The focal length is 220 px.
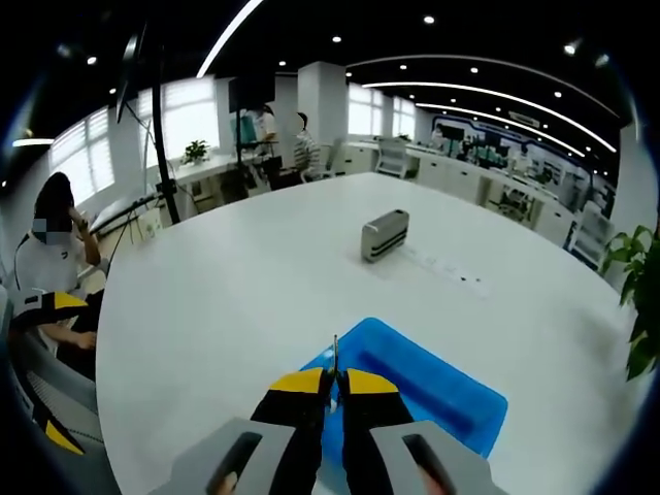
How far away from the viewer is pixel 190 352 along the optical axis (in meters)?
0.211

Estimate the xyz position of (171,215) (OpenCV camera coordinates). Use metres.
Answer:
(-0.626, -0.190, 0.668)

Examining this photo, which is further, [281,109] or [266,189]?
[281,109]

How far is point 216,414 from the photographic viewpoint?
155 millimetres

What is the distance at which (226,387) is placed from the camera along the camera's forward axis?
0.600 ft

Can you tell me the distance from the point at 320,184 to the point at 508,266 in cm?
70.1

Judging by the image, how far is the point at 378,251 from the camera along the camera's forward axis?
36.2 centimetres

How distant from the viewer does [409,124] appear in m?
5.539

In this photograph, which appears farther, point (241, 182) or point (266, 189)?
point (266, 189)

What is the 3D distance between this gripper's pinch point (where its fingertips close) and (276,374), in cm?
11.4

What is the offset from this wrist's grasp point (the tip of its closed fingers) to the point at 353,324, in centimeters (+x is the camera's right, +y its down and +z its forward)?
(2.2, 1.3, 13.7)

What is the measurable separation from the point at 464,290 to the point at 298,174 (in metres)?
2.037

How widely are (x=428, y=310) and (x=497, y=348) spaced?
4.64 inches

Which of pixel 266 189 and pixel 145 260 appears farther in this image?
pixel 266 189

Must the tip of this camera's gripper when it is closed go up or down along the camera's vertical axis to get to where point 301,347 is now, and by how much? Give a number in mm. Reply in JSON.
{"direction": "down", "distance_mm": 33}

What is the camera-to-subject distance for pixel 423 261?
379 millimetres

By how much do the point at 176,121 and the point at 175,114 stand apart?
5.46 inches

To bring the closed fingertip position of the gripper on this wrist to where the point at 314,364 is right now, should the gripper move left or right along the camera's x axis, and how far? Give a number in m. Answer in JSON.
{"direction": "left", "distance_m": 0.019}

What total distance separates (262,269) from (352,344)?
220 mm

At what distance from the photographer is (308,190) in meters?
0.743

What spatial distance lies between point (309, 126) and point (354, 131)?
202.4cm

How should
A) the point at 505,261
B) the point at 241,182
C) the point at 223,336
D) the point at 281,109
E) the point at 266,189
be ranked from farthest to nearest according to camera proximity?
1. the point at 281,109
2. the point at 266,189
3. the point at 241,182
4. the point at 505,261
5. the point at 223,336

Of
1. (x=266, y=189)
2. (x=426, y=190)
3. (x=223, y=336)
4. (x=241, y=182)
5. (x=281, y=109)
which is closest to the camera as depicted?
(x=223, y=336)

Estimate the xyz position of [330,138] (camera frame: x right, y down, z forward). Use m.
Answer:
(-0.036, -2.449, 3.781)

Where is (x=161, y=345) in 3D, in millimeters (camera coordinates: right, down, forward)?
(-228, 110, 209)

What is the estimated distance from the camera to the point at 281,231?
1.544 feet

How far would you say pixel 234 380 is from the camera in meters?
0.192
